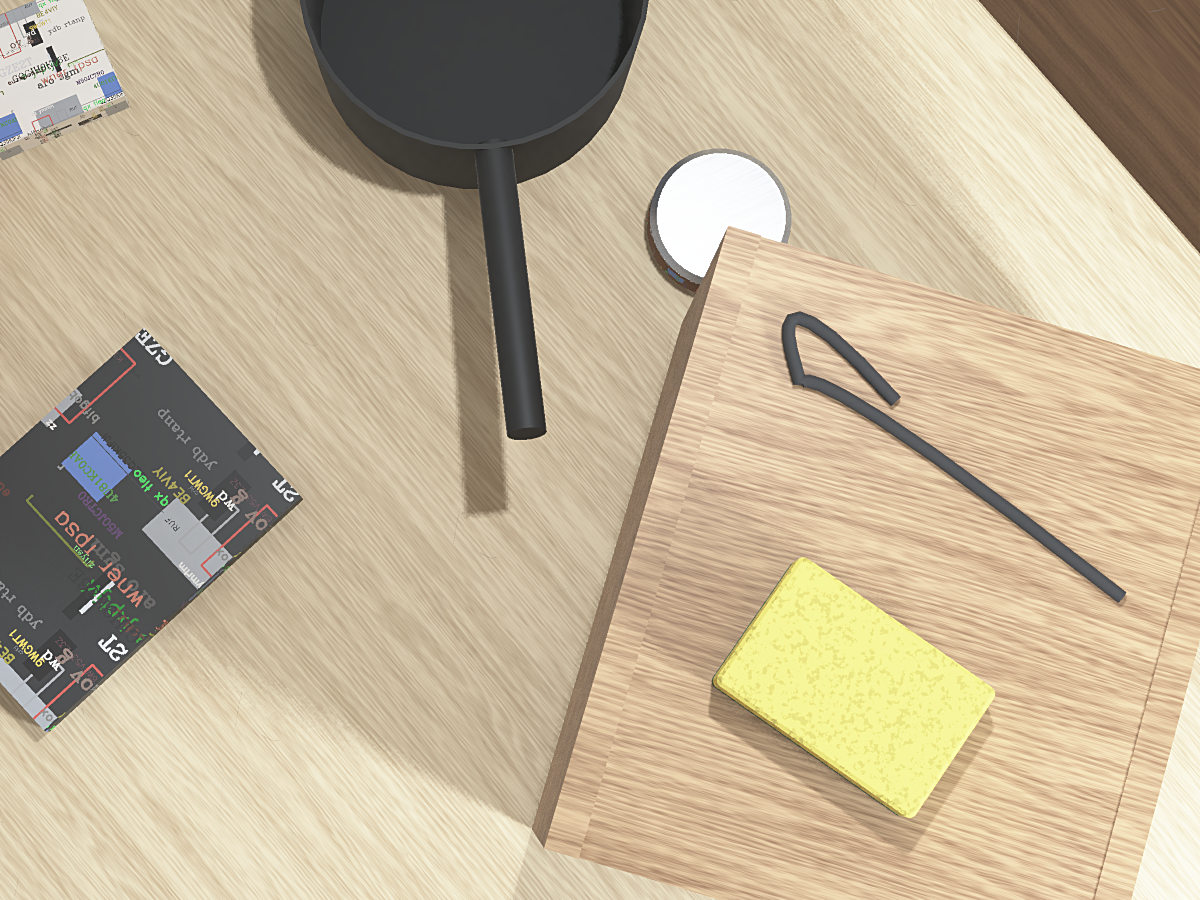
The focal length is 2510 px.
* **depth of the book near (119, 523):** 1.47 m
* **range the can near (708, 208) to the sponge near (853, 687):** 0.41 m
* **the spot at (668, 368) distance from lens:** 1.52 m
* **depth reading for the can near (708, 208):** 1.50 m
